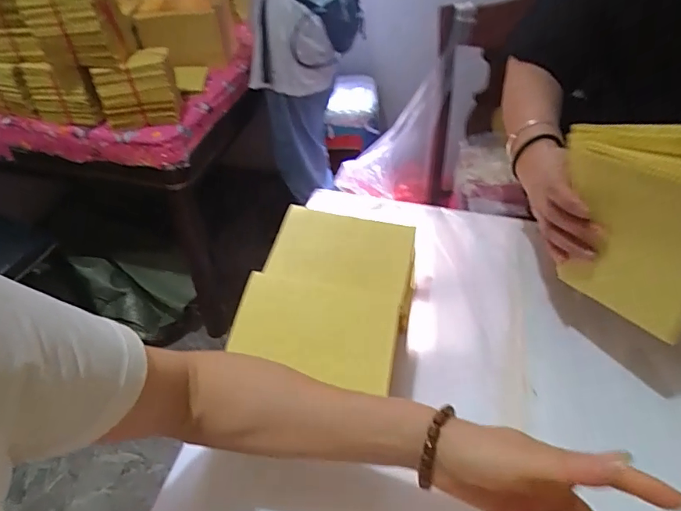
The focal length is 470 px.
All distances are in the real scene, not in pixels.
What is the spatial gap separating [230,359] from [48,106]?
1.081 meters

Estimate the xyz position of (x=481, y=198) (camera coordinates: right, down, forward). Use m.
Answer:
(0.331, -0.135, 1.143)

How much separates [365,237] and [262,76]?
3.312ft

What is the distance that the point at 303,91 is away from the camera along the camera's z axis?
133.7 centimetres

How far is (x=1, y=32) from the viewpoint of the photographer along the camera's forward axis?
1.018 m

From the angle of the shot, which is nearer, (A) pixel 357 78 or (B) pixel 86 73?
(B) pixel 86 73

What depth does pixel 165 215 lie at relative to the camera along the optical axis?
1868 mm

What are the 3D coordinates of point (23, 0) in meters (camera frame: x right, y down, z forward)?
(-0.660, -0.531, 0.914)

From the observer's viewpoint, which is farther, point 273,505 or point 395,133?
point 395,133

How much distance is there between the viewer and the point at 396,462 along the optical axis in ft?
1.104

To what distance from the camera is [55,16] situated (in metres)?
0.928

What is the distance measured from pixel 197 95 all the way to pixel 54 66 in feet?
1.111

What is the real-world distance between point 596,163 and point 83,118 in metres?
1.119

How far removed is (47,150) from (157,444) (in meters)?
0.897

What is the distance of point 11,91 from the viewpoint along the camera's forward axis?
3.657 feet

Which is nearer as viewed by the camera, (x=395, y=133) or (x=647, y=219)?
(x=647, y=219)

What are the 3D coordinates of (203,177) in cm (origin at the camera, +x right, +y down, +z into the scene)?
(-51.8, -29.3, 171.5)

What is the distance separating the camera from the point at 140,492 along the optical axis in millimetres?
1269

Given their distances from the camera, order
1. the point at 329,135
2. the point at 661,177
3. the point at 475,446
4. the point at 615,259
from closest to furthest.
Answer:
the point at 475,446, the point at 661,177, the point at 615,259, the point at 329,135

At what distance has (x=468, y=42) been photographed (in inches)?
47.00

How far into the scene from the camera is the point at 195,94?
1212mm

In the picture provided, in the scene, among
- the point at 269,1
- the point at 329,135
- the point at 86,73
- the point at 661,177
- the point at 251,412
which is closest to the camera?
the point at 251,412

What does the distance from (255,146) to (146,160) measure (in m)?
0.482
